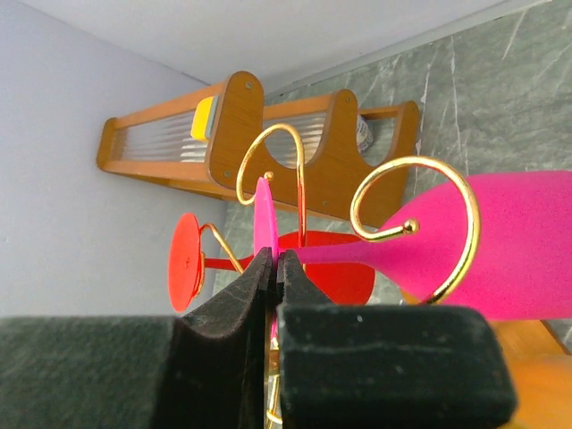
What is the depth value of pixel (262, 225)? Answer: 168 millimetres.
What is the depth value of pixel (349, 299)? Answer: 314 millimetres.
What is the depth value of pixel (25, 271)? Answer: 633 millimetres.
